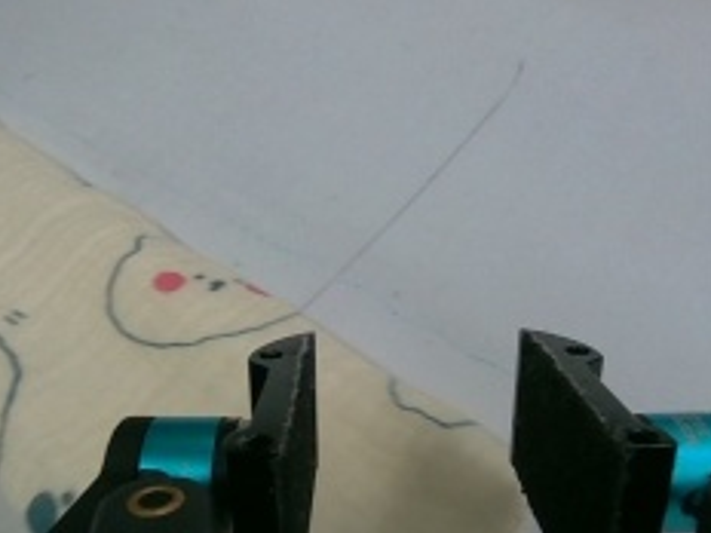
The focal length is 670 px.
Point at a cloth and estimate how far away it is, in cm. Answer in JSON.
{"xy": [62, 323], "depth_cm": 16.3}
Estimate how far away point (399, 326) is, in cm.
16.6
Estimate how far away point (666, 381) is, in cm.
14.1
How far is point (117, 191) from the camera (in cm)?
22.3
